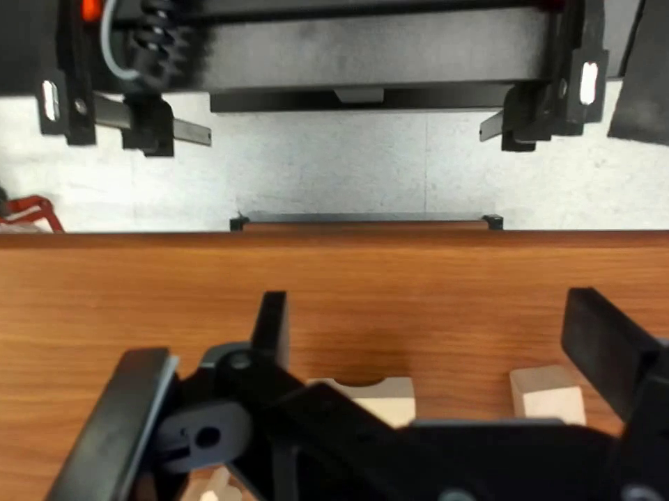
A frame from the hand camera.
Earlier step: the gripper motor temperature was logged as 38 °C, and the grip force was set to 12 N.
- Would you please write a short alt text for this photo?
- Gripper above a wooden tabletop with pale wooden blocks.
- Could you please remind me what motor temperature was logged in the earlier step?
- 38 °C
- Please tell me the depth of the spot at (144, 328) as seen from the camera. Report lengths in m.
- 0.315 m
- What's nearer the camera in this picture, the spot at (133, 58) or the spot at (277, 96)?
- The spot at (133, 58)
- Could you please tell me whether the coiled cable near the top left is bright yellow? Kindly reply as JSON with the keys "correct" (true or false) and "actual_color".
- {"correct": false, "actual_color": "black"}
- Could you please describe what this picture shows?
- A black gripper is held over a brown wood-grain surface with a few pale wooden blocks on it, and beyond its edge are a light floor and some dark equipment.
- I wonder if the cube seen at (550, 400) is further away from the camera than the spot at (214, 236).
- No
